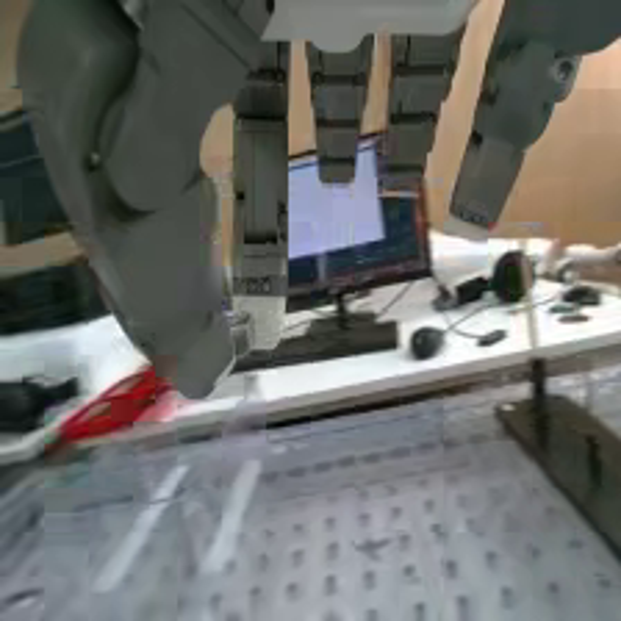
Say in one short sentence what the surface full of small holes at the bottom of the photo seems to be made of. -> It seems to be made of metal.
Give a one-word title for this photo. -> Workstation
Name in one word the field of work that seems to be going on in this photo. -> Robotics
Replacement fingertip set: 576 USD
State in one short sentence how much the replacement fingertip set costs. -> The replacement fingertip set costs 576 USD.
Relative to the camera, is the monitor at <331, 223> nearer than the spot at pixel <84, 431>? Answer yes or no. -> no
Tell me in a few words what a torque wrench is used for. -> Tightening bolts to a set torque
